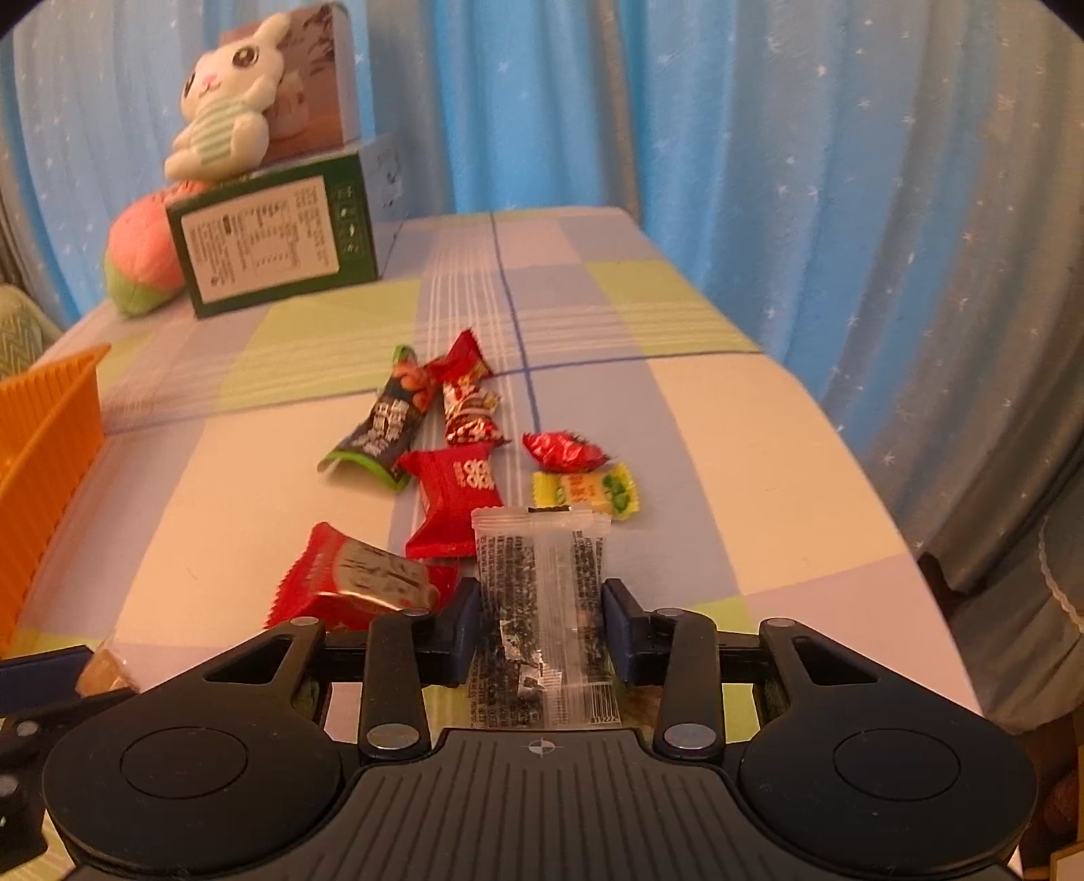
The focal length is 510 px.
the red foil candy at (559, 451) real-world length - 3.5cm
larger camera distance the red packet at (344, 582) or the red foil candy at (559, 451) - the red foil candy
